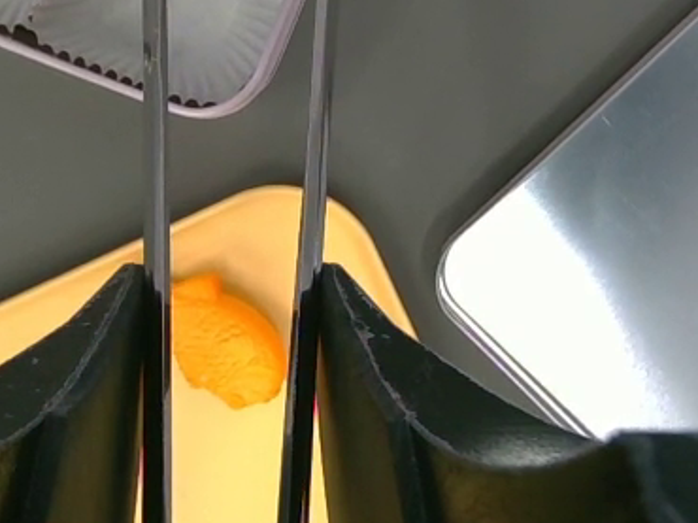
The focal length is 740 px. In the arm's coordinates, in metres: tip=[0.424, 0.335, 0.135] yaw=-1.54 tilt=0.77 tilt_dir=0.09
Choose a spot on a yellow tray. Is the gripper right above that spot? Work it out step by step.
Yellow tray: at (246, 238)
Spot straight below the gripper: (257, 207)
Offset right in the image ≈ -0.004 m
Offset up in the image ≈ -0.011 m
Image right, in the arm's axes = (cos(yaw), sin(yaw)) = (cos(-1.54), sin(-1.54)) = (0.031, -1.000)
Image up, in the arm's axes = (-sin(yaw), cos(yaw)) = (1.000, 0.031)
Move = offset right · image right + offset up · image up = -0.004 · (0.031, -1.000) + (-0.011) · (1.000, 0.031) = (-0.011, 0.004) m
Target = tip + move = (0.424, 0.335) + (-0.011, 0.004) = (0.413, 0.339) m
Distance to move = √((-0.011)² + 0.004²) = 0.012 m
Lined up (within 0.02 m)? 0.012 < 0.02, so yes
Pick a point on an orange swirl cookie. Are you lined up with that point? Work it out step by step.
Orange swirl cookie: at (229, 352)
Spot straight below the gripper: (257, 207)
Offset right in the image ≈ -0.008 m
Offset up in the image ≈ -0.047 m
Image right, in the arm's axes = (cos(yaw), sin(yaw)) = (cos(-1.54), sin(-1.54)) = (0.031, -1.000)
Image up, in the arm's axes = (-sin(yaw), cos(yaw)) = (1.000, 0.031)
Move = offset right · image right + offset up · image up = -0.008 · (0.031, -1.000) + (-0.047) · (1.000, 0.031) = (-0.047, 0.007) m
Target = tip + move = (0.424, 0.335) + (-0.047, 0.007) = (0.377, 0.342) m
Distance to move = √((-0.047)² + 0.007²) = 0.048 m
Lined up (within 0.02 m)? 0.048 ≥ 0.02, so no
